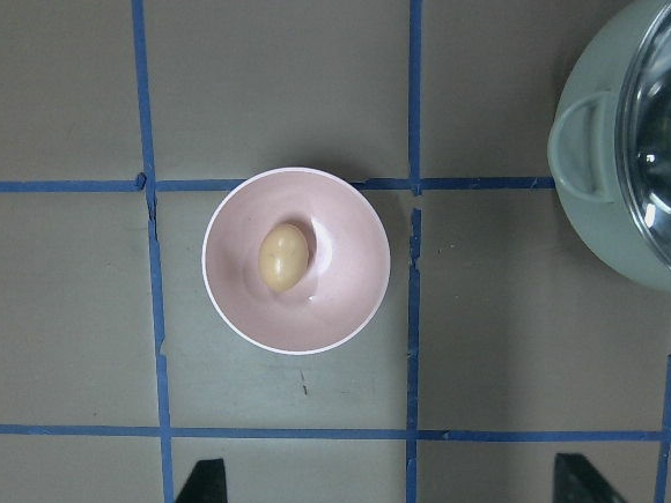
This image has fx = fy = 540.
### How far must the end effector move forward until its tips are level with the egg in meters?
0.291 meters

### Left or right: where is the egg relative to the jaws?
left

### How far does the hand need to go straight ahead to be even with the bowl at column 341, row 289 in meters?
0.313 meters

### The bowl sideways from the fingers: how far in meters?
0.017 meters to the left

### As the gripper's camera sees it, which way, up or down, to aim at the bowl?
up

